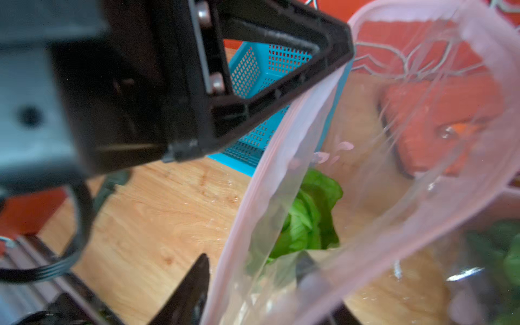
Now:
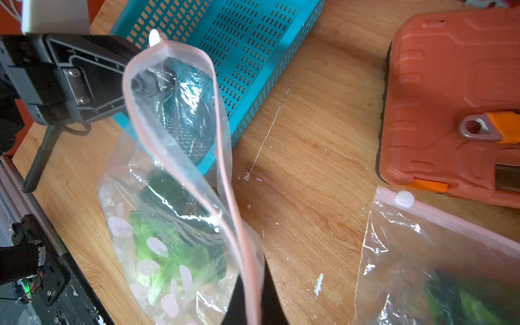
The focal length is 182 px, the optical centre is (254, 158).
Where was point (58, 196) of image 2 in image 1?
[106, 261]
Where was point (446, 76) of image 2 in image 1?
[419, 111]
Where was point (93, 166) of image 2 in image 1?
[152, 220]
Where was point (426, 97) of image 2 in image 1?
[414, 122]
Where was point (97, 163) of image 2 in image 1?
[156, 217]
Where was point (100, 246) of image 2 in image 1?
hidden
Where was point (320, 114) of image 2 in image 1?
[349, 145]
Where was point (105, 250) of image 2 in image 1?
hidden
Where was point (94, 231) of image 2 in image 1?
[158, 287]
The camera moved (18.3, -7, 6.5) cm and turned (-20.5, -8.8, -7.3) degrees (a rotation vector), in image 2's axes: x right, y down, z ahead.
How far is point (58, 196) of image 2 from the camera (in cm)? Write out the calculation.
Match in image 1: (106, 261)
Lens distortion: small, but non-square pixels can throw off triangulation
Depth by eye ≈ 41.9 cm
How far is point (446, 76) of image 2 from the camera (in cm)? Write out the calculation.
Match in image 1: (419, 111)
Lens distortion: small, but non-square pixels can throw off triangulation
Depth by eye ≈ 19.9 cm
